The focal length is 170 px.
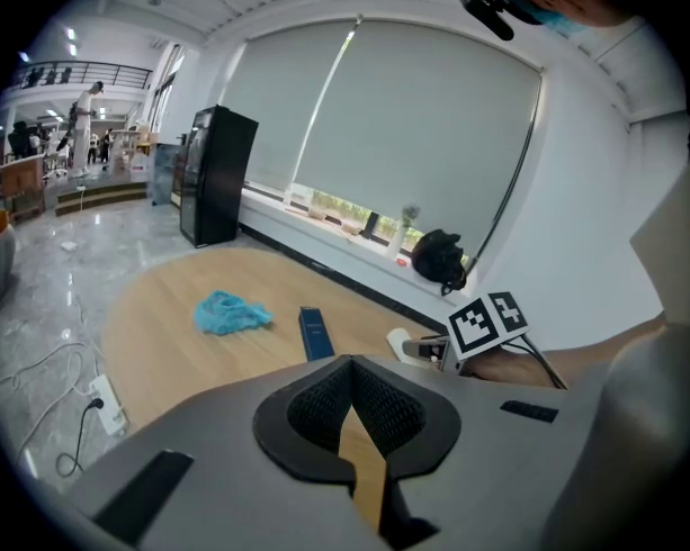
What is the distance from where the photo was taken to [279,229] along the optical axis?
1401 mm

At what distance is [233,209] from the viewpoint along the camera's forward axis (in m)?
1.217

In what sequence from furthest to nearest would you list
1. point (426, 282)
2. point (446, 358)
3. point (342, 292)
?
point (426, 282), point (342, 292), point (446, 358)

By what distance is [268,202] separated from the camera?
141.0cm

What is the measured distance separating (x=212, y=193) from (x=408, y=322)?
4.772 ft

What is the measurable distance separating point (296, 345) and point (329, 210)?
1.400m

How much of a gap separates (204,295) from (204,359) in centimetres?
14.4

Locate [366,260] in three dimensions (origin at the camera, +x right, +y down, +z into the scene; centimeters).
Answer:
(15.4, -11.0, 121.0)

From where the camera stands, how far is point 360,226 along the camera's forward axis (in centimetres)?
143.2

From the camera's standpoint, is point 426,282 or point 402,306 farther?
point 402,306

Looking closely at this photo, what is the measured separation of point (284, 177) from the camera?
4.685 feet

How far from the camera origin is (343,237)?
1.213 meters

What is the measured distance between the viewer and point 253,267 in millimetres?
418

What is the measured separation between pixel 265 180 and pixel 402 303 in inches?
68.86

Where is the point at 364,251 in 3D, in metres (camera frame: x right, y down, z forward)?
(0.136, -0.172, 1.190)

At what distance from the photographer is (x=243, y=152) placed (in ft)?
3.299

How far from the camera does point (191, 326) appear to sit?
0.216 meters

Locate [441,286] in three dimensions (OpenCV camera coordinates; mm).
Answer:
(662, 76, 1069)

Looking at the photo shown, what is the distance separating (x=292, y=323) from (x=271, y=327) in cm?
4.0

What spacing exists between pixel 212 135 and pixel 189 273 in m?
1.127

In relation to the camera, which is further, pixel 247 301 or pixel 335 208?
pixel 335 208

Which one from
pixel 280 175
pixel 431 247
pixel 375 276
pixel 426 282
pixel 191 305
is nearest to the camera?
pixel 191 305

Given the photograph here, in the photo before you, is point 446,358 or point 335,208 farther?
point 335,208
